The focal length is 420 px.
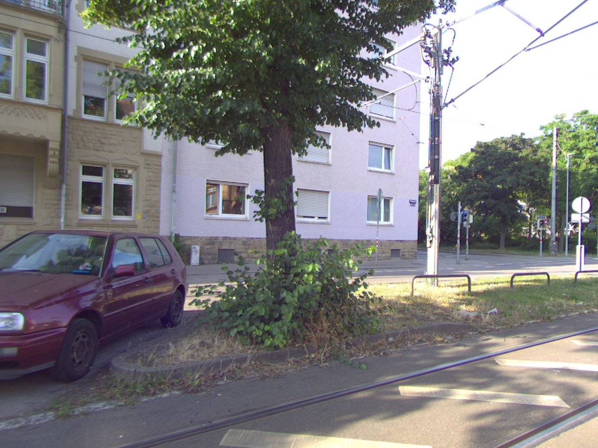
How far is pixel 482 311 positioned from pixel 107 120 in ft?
47.1

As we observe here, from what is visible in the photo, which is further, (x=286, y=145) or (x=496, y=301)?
(x=496, y=301)

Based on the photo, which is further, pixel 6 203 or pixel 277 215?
pixel 6 203

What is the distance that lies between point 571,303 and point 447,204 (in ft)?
143

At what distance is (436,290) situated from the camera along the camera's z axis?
9574 mm

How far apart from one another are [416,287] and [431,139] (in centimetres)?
413

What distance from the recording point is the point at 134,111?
5788mm

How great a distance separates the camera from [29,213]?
584 inches

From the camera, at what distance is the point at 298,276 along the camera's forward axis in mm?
5216

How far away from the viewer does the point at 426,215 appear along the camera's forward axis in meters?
11.7

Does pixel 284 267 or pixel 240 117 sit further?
pixel 284 267

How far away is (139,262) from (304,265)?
225cm

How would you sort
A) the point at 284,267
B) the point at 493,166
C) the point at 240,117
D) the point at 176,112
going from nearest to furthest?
the point at 176,112 → the point at 240,117 → the point at 284,267 → the point at 493,166

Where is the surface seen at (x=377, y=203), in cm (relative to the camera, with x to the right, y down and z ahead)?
(399, -101, 2128)

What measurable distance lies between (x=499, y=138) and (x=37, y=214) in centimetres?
3812

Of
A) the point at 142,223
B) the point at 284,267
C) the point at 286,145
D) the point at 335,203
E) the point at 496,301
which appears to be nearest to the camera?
the point at 284,267

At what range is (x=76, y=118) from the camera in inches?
608

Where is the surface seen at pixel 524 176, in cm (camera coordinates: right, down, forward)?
(2041, -418, 3763)

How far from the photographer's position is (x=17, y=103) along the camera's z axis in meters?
13.7

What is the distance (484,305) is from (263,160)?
5.00 m

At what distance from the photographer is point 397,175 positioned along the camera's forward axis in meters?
24.3

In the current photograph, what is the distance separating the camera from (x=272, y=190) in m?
5.66

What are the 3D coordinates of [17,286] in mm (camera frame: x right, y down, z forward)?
(-2598, 552, 4025)
